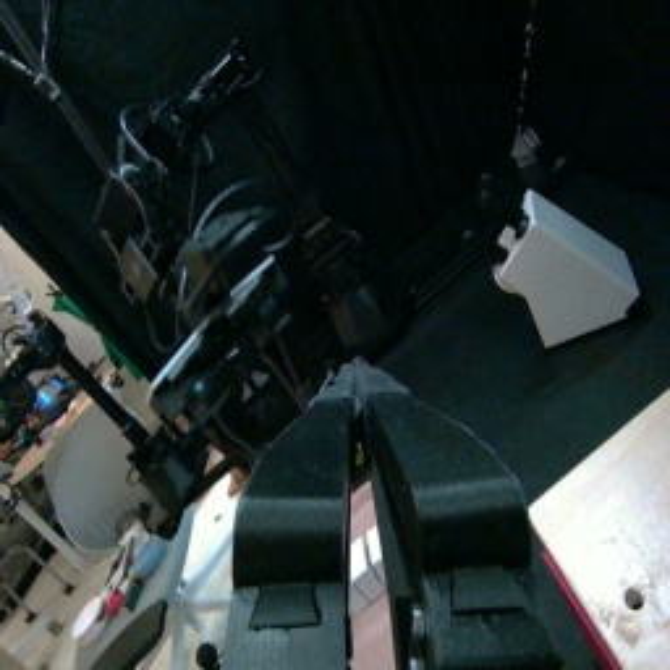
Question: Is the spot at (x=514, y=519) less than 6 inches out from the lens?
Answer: yes

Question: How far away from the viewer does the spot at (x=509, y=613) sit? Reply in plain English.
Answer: 2.6 inches or so.

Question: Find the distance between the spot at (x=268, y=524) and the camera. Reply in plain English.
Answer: Roughly 2.8 inches from the viewpoint.

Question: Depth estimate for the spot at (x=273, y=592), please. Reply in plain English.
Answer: 2.8 inches or so.

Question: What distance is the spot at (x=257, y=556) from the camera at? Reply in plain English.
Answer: Roughly 2.8 inches from the viewpoint.

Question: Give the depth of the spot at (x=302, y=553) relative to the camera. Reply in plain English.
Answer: Its depth is about 2.8 inches.

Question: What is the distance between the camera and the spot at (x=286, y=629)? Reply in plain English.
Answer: I'd estimate 2.6 inches.

